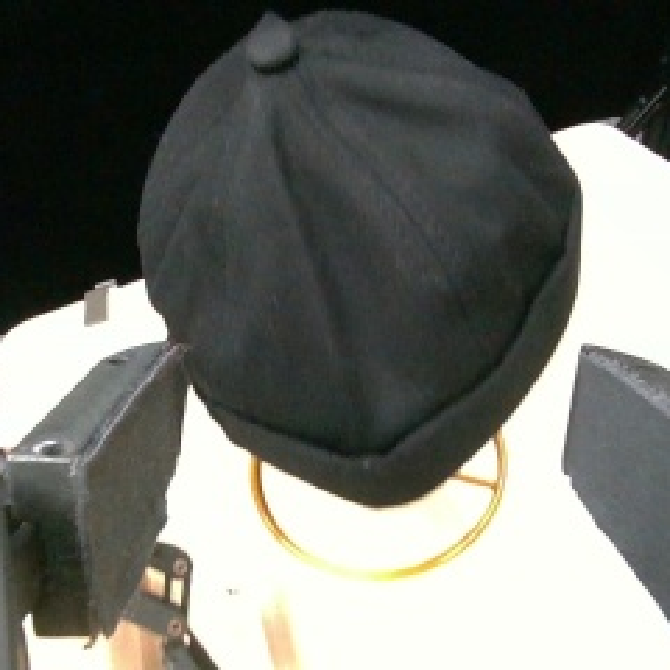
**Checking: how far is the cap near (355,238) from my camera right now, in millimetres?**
I'd estimate 176 mm.

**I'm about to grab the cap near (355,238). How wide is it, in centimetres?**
roughly 15.8 cm

